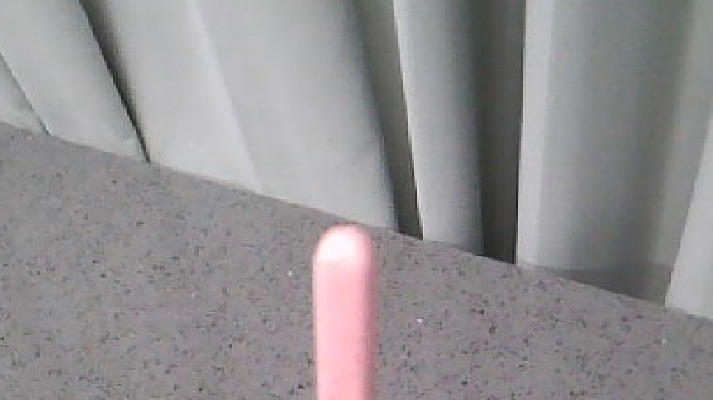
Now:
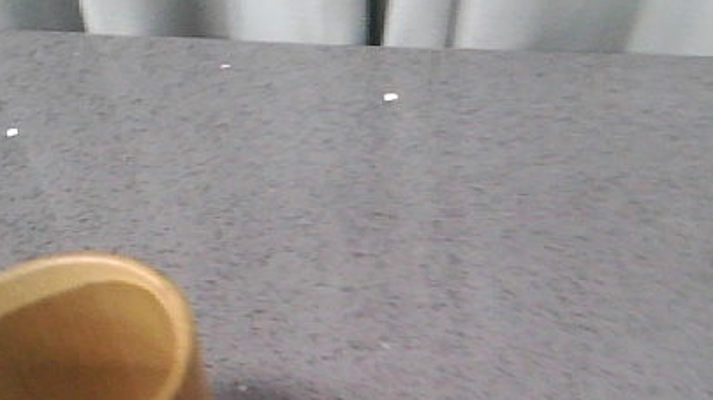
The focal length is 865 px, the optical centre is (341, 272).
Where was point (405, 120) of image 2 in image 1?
out of view
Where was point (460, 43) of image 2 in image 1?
out of view
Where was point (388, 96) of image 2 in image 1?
out of view
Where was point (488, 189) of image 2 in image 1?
out of view
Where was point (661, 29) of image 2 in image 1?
out of view
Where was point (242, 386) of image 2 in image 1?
out of view
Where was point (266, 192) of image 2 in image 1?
out of view
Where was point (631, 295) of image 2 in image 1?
out of view
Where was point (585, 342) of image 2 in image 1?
out of view
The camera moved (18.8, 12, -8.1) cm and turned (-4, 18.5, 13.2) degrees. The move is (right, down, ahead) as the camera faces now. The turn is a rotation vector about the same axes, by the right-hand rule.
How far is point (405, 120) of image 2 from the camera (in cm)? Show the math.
Match in image 1: out of view, so can't triangulate
Depth ≈ 50.2 cm
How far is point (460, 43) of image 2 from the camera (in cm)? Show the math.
Match in image 1: out of view, so can't triangulate
Depth ≈ 54.9 cm
